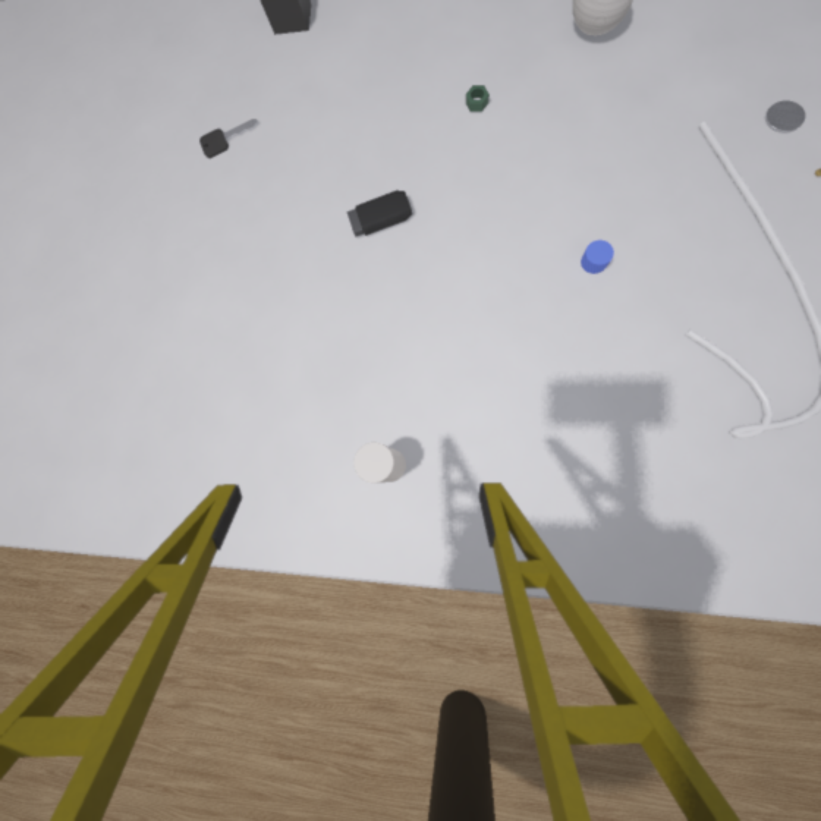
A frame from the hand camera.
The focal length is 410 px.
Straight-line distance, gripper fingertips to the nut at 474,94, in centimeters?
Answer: 35.2 cm.
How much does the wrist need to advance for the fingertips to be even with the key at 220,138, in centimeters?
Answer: 34.7 cm.
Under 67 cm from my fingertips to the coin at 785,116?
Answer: Yes.
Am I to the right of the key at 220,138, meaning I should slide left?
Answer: Yes.
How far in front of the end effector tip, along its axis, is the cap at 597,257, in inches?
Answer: 8.3 in.
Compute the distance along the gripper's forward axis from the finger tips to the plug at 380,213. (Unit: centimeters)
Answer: 26.2 cm.
